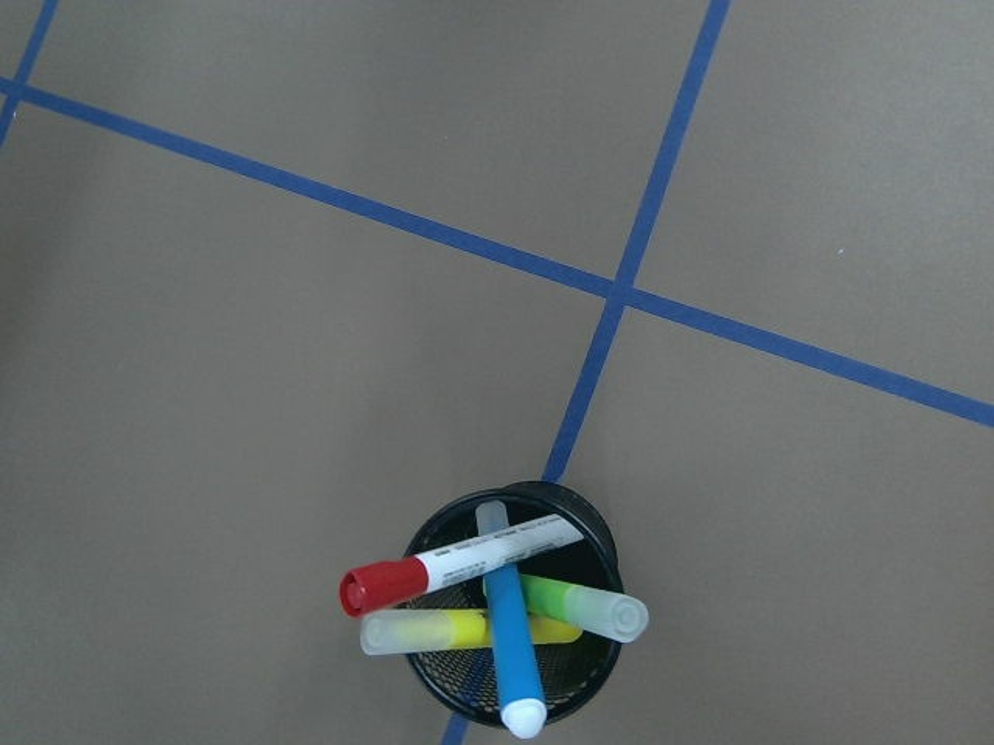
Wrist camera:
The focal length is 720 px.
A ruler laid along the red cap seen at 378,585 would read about 28 mm.
